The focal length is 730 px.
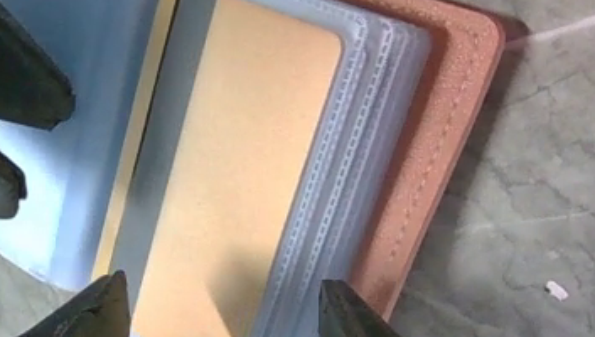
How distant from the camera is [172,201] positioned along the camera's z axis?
0.17 m

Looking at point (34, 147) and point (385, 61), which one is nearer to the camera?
point (385, 61)

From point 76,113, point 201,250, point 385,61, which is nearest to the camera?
point 385,61

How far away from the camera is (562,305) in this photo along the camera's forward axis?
0.14 m

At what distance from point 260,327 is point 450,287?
0.04 meters

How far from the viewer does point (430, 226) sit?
157mm

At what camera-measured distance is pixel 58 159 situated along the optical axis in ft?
0.63

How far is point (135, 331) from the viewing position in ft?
0.58

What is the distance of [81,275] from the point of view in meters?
0.20

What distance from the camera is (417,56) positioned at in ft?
0.47

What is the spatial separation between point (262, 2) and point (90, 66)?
0.180ft

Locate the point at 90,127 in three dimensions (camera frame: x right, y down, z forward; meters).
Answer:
(-0.053, -0.011, 0.185)

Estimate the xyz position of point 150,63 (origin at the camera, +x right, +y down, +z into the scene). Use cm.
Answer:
(-3.5, -2.5, 17.3)

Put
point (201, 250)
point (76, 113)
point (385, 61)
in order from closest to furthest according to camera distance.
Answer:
point (385, 61), point (201, 250), point (76, 113)

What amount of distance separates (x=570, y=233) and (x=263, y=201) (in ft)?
0.20

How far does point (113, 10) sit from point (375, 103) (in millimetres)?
75

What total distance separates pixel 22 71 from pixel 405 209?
0.10m

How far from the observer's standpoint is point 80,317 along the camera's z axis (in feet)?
0.37

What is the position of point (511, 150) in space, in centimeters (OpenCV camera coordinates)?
(4.2, -0.3, 14.8)

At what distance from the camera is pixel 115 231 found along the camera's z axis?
0.18 m

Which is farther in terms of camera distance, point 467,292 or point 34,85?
point 34,85

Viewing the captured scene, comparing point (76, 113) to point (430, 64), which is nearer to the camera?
point (430, 64)

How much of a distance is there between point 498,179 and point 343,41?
4.2cm
